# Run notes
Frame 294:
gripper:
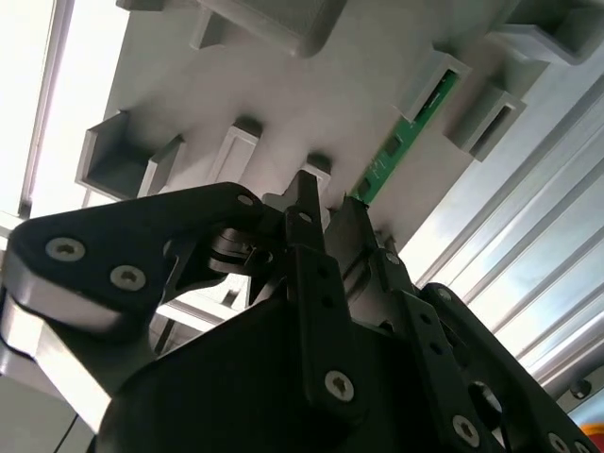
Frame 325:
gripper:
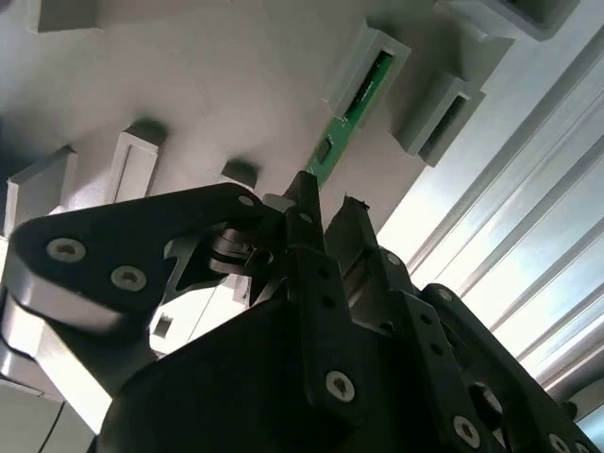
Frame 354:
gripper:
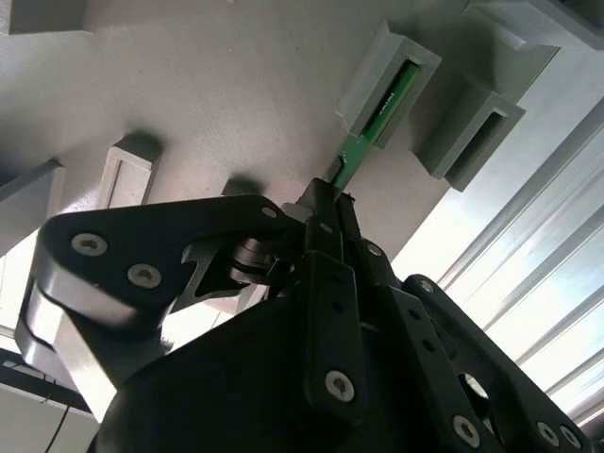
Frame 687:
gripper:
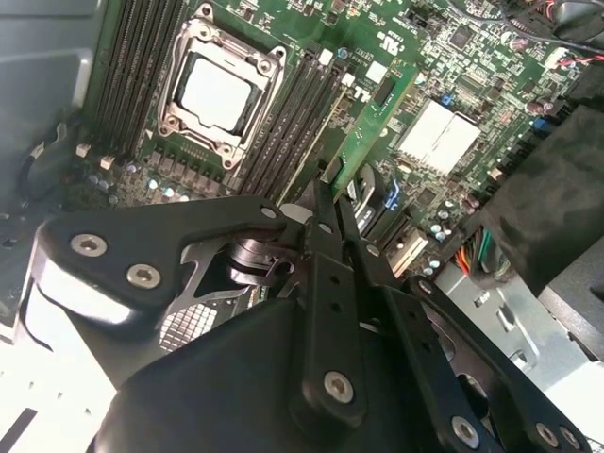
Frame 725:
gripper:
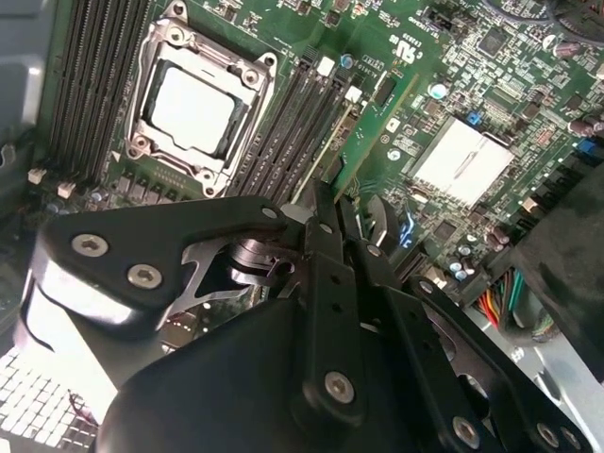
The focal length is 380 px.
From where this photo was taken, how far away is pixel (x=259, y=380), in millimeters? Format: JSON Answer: {"result_mm": 67}
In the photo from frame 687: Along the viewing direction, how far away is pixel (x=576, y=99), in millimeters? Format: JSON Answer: {"result_mm": 247}
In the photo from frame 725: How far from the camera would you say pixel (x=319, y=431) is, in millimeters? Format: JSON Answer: {"result_mm": 61}
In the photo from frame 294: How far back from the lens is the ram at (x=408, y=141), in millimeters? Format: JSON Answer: {"result_mm": 196}
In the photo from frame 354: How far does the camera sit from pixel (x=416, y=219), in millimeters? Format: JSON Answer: {"result_mm": 175}
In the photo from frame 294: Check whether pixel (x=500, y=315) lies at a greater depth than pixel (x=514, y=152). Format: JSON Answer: {"result": true}
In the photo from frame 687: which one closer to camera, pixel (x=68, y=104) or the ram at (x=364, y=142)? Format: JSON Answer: {"result": "ram at (x=364, y=142)"}
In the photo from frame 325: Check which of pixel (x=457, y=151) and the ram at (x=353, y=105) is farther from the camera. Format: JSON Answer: {"result": "pixel (x=457, y=151)"}
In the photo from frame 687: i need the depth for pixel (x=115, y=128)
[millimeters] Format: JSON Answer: {"result_mm": 296}
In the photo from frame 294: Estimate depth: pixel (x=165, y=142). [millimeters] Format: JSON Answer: {"result_mm": 225}
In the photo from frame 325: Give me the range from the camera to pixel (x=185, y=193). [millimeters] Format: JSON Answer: {"result_mm": 104}
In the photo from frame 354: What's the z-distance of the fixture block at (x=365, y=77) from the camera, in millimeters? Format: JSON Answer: {"result_mm": 138}
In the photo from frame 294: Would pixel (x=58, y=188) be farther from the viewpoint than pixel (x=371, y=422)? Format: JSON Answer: {"result": true}
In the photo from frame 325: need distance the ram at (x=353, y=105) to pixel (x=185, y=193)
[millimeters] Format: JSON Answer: {"result_mm": 83}
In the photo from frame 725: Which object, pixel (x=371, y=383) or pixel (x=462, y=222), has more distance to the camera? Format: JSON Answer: {"result": "pixel (x=462, y=222)"}
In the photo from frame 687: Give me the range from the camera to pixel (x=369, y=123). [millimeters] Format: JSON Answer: {"result_mm": 164}
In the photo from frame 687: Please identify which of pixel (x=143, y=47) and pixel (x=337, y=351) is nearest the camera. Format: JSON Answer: {"result": "pixel (x=337, y=351)"}
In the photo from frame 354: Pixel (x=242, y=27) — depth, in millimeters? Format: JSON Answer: {"result_mm": 136}
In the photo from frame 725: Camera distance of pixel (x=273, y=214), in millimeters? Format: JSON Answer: {"result_mm": 119}
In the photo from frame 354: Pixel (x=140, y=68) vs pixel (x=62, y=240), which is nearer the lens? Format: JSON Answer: {"result": "pixel (x=62, y=240)"}
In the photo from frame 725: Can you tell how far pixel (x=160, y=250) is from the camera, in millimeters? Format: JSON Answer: {"result_mm": 81}
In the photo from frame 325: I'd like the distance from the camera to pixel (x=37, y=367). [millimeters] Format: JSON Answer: {"result_mm": 77}
